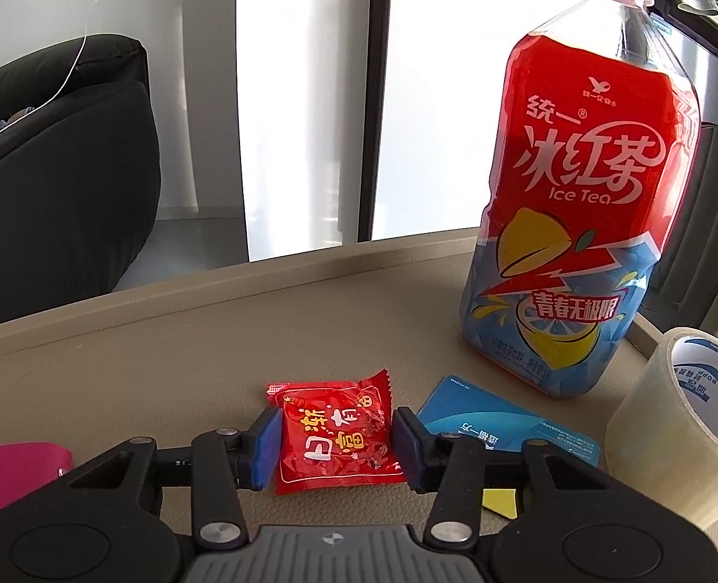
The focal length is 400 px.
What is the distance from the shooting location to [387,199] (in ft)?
2.472

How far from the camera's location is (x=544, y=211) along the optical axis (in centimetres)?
15.0

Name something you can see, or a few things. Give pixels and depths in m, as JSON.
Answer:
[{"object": "big ice tea bottle", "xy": [575, 242], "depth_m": 0.145}, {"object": "blue card", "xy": [506, 432], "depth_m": 0.167}, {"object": "red snack packet", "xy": [337, 438], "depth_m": 0.144}]

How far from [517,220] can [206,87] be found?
1284mm

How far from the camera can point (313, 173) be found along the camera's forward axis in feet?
2.792

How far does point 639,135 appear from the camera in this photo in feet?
0.355

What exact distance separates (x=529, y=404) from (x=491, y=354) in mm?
34

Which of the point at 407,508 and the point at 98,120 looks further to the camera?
the point at 98,120

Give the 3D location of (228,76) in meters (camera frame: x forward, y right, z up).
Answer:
(1.102, -0.409, 0.708)

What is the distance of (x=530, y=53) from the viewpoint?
12.7 cm

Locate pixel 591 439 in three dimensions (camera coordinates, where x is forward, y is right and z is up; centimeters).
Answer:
(16.4, 11.8, -7.2)

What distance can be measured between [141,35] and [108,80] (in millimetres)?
314

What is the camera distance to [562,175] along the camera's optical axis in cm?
13.8

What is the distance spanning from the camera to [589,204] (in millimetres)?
134

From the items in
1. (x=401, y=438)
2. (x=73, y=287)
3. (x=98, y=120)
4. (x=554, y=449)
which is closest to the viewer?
(x=554, y=449)

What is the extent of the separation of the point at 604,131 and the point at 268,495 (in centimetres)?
18.8

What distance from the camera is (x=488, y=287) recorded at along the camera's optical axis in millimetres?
185

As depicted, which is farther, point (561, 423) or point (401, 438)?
point (561, 423)
